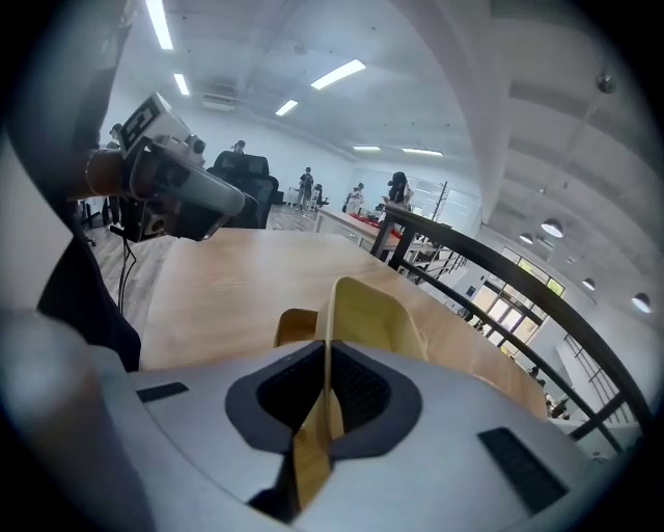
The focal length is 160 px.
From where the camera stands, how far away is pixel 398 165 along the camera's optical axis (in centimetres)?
486.8

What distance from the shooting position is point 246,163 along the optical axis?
0.885 meters

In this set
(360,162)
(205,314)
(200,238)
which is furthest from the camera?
(360,162)

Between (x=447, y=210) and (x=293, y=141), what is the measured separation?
230.86 inches

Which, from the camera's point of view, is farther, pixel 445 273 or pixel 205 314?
pixel 445 273

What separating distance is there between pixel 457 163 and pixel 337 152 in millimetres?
4478

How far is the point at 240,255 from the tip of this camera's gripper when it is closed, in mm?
430

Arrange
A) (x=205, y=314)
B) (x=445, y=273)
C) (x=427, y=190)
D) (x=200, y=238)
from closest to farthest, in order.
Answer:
(x=200, y=238)
(x=205, y=314)
(x=445, y=273)
(x=427, y=190)

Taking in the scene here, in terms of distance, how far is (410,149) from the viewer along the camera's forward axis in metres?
3.566

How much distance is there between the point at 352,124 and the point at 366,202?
289.9cm

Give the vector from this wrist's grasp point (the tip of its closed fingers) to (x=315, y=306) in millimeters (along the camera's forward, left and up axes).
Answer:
(240, 24, -41)

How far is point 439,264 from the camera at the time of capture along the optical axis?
229.2 centimetres

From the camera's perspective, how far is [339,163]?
600.7 cm

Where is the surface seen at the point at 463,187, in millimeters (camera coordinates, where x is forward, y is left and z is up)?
(3526, -3925, 2258)

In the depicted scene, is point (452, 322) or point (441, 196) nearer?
point (452, 322)

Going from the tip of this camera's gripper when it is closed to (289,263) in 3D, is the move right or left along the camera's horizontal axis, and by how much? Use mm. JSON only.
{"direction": "left", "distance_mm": 116}

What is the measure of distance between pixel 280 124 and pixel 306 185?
8.518 feet

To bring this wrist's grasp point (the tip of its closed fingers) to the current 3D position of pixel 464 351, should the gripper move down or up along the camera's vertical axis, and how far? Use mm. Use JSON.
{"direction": "down", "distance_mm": 182}

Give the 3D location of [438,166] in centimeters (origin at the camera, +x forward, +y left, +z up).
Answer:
(392.0, -343.6, 308.6)

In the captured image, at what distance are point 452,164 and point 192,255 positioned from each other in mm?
5986

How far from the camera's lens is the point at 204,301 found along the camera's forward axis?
0.831ft

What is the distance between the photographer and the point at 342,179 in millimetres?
6361

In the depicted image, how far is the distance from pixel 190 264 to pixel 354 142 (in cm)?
715.7

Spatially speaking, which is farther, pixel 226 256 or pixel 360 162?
pixel 360 162

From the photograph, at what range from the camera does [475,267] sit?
508.9 cm

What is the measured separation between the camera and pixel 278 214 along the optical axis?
457.9cm

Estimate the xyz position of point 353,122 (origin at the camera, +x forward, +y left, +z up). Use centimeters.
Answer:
(413.8, -78.4, 471.6)
